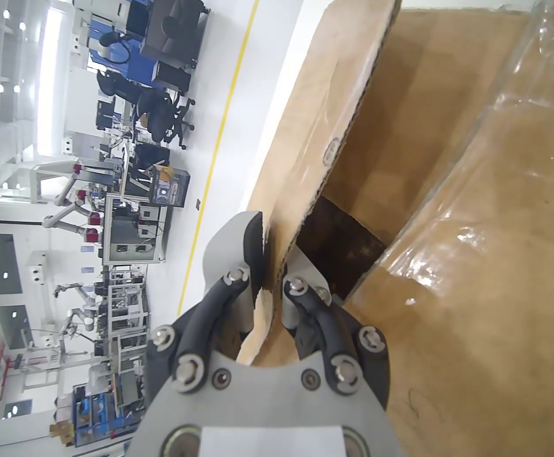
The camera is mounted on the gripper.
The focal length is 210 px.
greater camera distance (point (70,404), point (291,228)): point (70,404)
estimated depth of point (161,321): 330 centimeters
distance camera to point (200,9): 241 centimeters
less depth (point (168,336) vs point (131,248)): point (168,336)
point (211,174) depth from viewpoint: 209 centimeters
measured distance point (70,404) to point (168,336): 651 centimeters
